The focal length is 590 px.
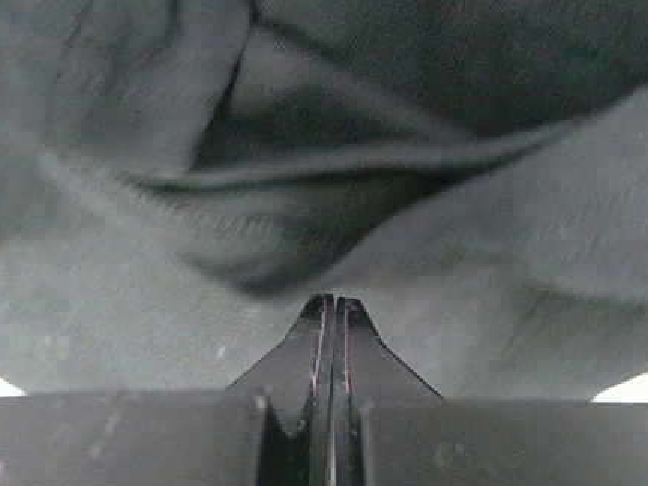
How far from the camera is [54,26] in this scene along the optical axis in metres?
0.147

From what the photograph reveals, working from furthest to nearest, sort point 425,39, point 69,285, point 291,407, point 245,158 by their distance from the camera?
point 69,285
point 245,158
point 425,39
point 291,407

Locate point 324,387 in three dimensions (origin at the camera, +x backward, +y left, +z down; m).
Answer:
(-0.089, 0.000, 0.022)

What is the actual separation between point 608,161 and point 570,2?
0.115 ft

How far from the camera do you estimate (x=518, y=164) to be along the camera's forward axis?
13.5 centimetres

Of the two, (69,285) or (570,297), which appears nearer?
(570,297)

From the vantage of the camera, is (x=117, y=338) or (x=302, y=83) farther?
(x=117, y=338)

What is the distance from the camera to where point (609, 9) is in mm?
118

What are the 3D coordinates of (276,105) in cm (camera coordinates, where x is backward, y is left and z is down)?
(-14.5, 1.1, -3.4)

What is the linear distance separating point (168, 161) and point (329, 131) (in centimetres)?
4.2

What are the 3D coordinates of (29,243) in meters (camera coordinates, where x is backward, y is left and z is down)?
(-0.199, 0.098, 0.000)

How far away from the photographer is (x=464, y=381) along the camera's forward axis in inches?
6.82

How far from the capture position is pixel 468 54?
0.131 metres

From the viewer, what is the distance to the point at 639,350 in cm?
15.1

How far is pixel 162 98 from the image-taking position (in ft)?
0.491

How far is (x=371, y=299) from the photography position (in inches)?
6.27

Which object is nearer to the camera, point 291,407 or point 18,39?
point 291,407

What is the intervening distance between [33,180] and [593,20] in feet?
0.523

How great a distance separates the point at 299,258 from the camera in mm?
163

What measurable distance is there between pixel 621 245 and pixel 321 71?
8.0 centimetres

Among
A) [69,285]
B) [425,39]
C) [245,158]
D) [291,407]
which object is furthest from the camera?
[69,285]

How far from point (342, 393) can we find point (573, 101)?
87mm

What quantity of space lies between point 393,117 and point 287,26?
0.033 m
